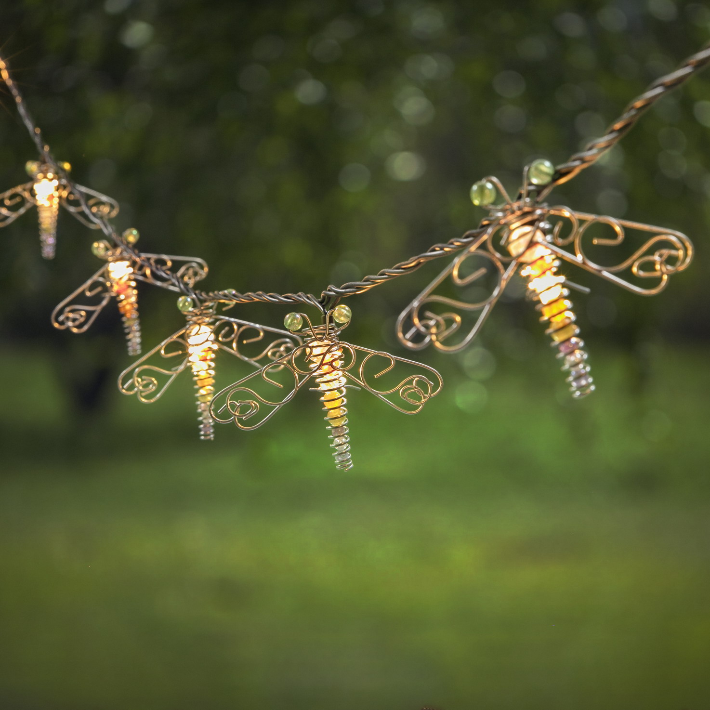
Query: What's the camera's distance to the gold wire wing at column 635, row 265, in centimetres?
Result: 36.9 centimetres
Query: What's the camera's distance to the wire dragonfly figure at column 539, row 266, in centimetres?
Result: 36.7 centimetres
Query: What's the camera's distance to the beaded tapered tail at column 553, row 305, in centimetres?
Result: 36.9 centimetres
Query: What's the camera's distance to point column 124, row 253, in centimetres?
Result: 51.6 centimetres
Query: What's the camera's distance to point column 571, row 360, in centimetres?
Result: 36.8 centimetres
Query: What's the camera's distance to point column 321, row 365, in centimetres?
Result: 41.7 centimetres
